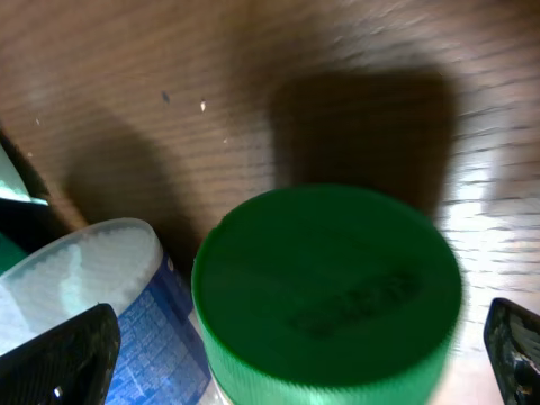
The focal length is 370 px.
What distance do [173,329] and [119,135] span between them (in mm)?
78

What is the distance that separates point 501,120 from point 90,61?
5.00 inches

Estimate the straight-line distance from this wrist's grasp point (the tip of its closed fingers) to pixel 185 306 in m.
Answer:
0.077

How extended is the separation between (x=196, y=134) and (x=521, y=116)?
0.096m

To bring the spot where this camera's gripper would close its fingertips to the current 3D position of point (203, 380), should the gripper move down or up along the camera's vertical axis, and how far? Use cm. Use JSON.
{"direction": "down", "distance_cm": 4.2}

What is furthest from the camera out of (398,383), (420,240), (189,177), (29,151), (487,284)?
(29,151)

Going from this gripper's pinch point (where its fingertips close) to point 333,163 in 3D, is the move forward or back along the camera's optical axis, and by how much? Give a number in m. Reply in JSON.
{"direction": "forward", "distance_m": 0.018}

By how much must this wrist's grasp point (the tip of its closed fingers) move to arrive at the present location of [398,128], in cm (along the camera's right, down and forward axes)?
(2.9, -5.5, 0.3)

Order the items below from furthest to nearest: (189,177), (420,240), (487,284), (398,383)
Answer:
(189,177) → (487,284) → (420,240) → (398,383)

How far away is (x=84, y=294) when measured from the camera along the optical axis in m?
0.137

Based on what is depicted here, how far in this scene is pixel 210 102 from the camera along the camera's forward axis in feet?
0.383

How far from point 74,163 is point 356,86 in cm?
12.8

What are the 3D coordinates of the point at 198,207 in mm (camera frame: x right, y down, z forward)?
(-28, 2, 149)

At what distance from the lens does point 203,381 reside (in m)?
0.158

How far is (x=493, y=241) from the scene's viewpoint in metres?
0.107

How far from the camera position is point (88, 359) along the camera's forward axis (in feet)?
0.285

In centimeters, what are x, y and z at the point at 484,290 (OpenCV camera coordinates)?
(7.3, 3.0, 11.9)

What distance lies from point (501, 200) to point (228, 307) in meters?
0.080

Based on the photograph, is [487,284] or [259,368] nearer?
[259,368]

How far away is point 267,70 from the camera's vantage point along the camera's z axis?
0.338 feet

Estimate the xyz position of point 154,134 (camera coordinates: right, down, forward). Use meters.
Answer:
(-0.041, -0.025, 0.134)

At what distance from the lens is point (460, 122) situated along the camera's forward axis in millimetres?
90

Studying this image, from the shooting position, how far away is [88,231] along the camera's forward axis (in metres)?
0.176

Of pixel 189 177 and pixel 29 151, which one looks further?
pixel 29 151

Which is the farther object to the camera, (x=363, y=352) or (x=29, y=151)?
(x=29, y=151)

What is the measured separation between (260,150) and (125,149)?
5.9 centimetres

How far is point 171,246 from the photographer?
6.83 inches
